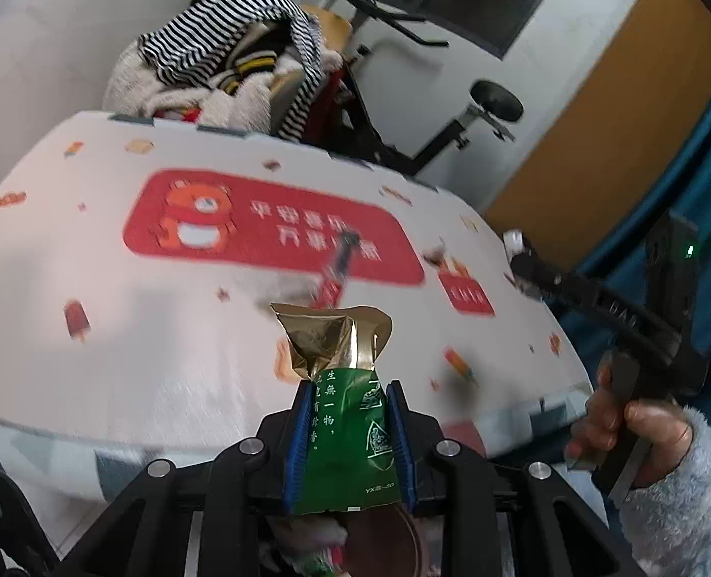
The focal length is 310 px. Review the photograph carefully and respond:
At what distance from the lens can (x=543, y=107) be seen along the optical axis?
0.966m

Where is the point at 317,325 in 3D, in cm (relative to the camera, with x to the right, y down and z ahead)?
(-1.6, 1.6, 13.0)

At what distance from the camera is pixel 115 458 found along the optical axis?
0.457ft

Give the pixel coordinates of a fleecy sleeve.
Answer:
(679, 478)

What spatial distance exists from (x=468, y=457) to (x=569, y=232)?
0.836 m

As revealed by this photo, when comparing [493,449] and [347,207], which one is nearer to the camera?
[493,449]

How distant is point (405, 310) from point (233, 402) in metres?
0.223

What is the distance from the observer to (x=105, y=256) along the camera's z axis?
0.229 meters

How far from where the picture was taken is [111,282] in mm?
218

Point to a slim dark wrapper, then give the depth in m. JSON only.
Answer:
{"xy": [340, 266], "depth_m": 0.347}

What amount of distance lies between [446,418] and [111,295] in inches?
13.31

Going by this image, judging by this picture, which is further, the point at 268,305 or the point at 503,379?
the point at 503,379

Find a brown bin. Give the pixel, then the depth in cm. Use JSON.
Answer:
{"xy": [396, 574], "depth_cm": 31.6}

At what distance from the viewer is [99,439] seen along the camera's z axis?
14.0 centimetres

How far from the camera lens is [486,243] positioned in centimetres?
62.6

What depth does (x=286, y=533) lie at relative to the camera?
299 millimetres

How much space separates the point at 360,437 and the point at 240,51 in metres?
0.884

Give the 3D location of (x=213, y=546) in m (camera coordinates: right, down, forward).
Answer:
(-0.028, 0.050, 0.040)

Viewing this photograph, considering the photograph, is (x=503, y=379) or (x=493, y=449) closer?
(x=493, y=449)

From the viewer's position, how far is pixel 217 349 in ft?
0.760
